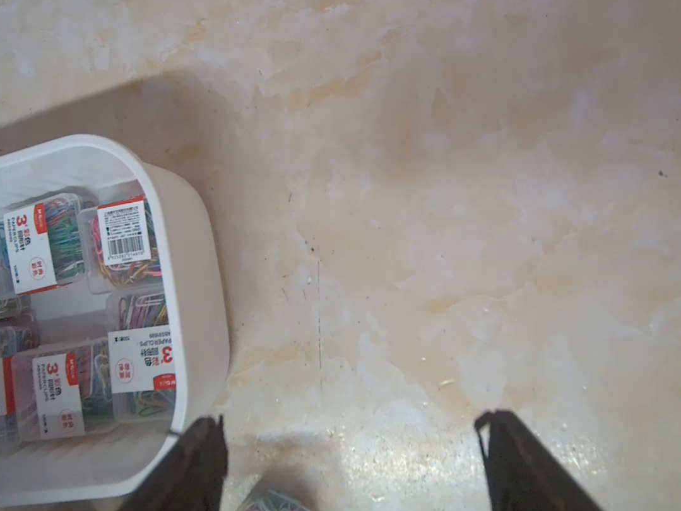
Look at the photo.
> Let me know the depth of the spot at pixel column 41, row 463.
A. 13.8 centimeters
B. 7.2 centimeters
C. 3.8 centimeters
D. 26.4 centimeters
D
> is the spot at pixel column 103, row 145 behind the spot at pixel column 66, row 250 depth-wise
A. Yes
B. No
B
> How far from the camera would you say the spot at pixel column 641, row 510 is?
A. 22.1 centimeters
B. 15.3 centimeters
A
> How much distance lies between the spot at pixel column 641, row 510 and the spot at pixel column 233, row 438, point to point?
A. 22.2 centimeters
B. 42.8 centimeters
A
